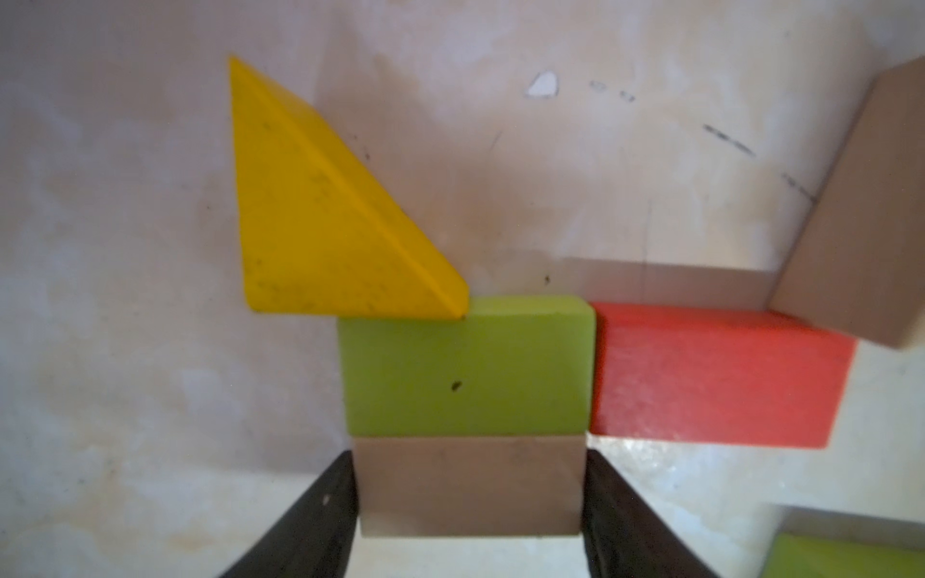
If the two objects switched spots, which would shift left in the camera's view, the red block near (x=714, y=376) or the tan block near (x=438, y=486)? the red block
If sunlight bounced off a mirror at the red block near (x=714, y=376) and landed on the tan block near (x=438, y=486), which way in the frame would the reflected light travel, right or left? left
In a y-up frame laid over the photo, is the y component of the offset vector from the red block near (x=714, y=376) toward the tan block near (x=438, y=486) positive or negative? negative
